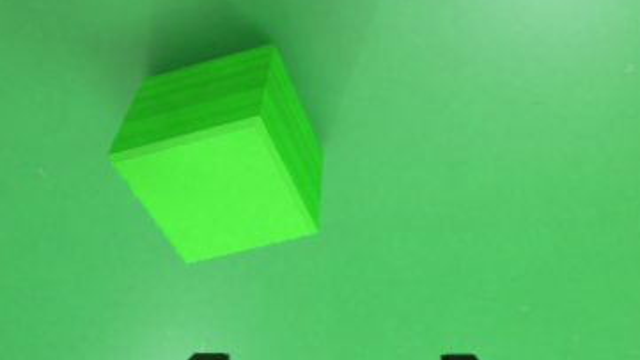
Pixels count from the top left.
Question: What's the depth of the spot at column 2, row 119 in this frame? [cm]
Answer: ~16.5 cm

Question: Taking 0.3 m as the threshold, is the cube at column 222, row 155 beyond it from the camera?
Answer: No

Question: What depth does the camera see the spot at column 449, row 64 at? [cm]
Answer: ~14.8 cm

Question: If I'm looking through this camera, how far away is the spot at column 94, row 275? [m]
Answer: ~0.199 m

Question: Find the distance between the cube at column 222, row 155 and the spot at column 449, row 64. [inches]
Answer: ~2.3 in

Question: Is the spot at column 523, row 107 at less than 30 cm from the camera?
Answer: Yes

